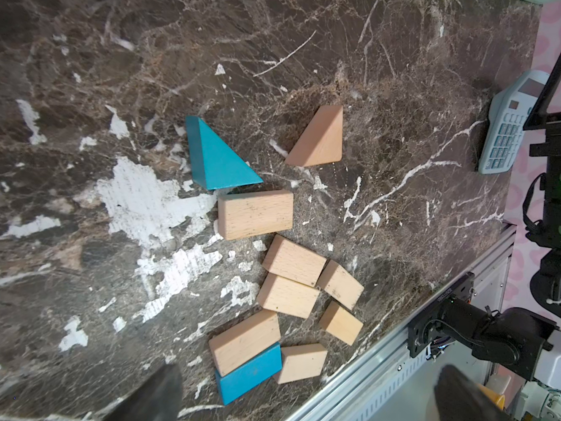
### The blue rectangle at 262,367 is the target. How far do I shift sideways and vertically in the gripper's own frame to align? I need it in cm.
It's 4.2 centimeters to the left and 14.5 centimeters down.

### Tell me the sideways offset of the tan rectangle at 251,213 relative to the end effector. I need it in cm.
4.3 centimeters to the left, roughly.

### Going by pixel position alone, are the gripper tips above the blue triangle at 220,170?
No.

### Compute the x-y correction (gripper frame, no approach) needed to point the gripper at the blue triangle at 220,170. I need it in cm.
Aligning the claw with the blue triangle at 220,170 in the gripper frame takes 5.5 centimeters to the left and 3.4 centimeters up.

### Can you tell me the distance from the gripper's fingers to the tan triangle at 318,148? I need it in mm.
I'd put it at 162 millimeters.

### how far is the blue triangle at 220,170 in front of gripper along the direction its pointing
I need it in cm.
10.9 centimeters forward.

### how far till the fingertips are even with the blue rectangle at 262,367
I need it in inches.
The blue rectangle at 262,367 is 4.5 inches ahead.

